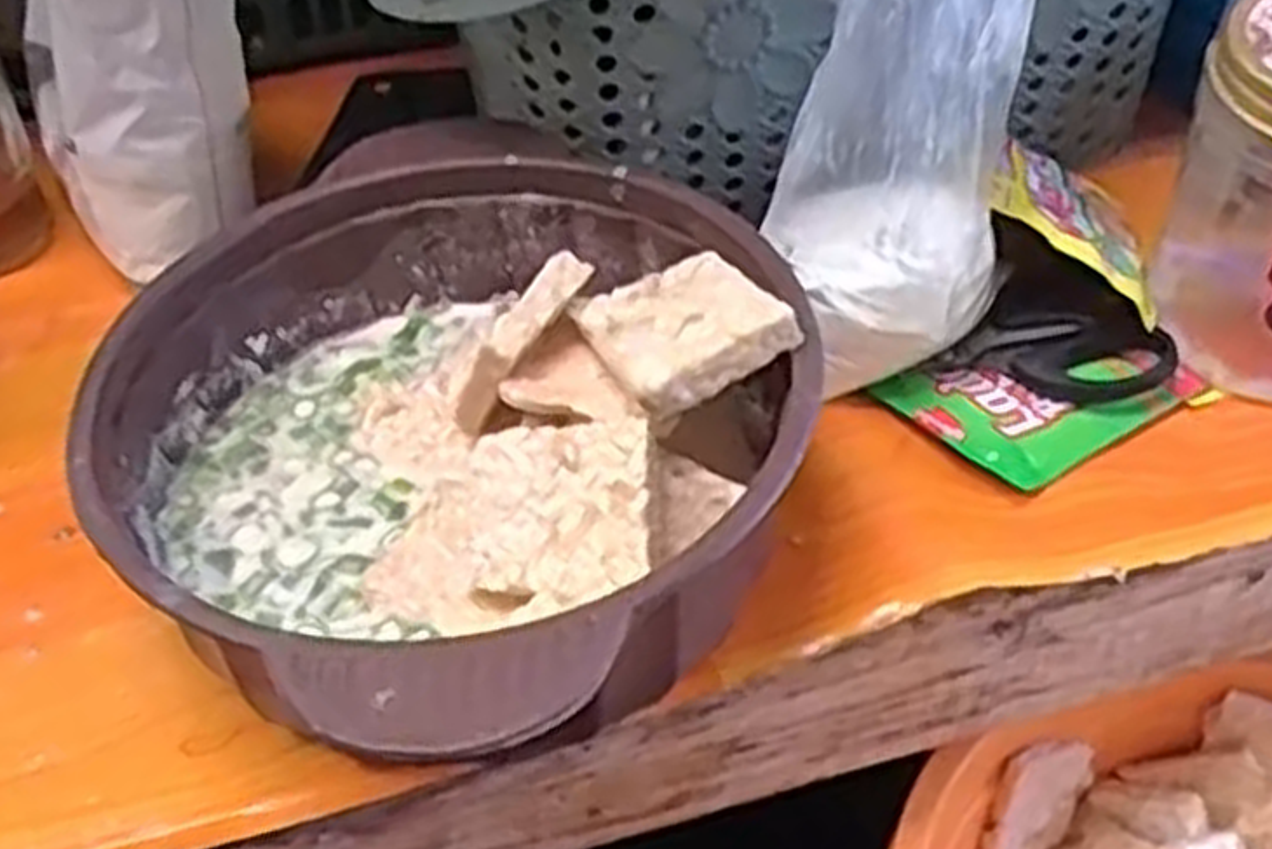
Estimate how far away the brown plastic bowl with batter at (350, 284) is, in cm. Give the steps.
Opposite edges: (64, 444), (810, 444)
Physical span ≈ 22.3 cm
Span in the image = 810 - 64 = 746 px
Focal length ≈ 1340 px
Distance = focal length * physical span / span in the image = 1340 * 22.3 / 746 = 40.1 cm
